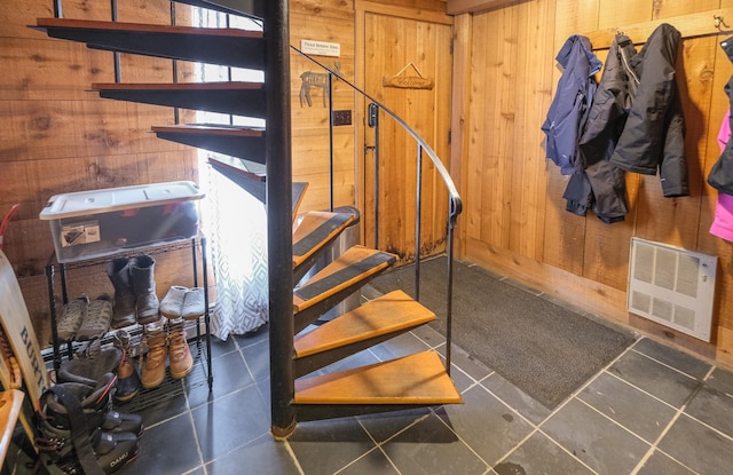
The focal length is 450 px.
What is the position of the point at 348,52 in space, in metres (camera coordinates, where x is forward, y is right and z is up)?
(3.01, -0.12, 1.24)

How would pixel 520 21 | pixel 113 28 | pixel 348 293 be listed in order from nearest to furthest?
pixel 113 28, pixel 348 293, pixel 520 21

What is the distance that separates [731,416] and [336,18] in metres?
2.98

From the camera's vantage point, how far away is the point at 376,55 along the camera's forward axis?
3172 mm

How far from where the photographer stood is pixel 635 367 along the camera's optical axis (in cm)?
233

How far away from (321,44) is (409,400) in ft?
7.25

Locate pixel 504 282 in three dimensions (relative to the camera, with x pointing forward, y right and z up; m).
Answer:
(3.42, 1.05, -0.34)

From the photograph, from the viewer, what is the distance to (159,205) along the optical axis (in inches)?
74.9

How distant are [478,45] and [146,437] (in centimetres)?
333

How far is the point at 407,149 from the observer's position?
3.48 m

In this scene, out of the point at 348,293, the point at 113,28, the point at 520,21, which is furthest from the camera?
the point at 520,21

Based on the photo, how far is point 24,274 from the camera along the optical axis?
2.13 meters

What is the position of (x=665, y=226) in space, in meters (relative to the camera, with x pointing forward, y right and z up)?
(2.49, 1.66, 0.06)

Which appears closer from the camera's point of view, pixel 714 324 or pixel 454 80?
pixel 714 324

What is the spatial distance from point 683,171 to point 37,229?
10.3ft

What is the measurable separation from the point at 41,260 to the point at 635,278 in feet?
10.4

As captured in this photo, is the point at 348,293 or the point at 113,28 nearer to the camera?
the point at 113,28

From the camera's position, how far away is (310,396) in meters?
1.85

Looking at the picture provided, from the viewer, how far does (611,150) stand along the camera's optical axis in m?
2.54

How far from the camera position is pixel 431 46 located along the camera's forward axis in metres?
3.44

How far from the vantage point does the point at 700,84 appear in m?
2.24

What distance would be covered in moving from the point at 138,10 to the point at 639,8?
8.56ft

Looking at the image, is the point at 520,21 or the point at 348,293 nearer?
the point at 348,293
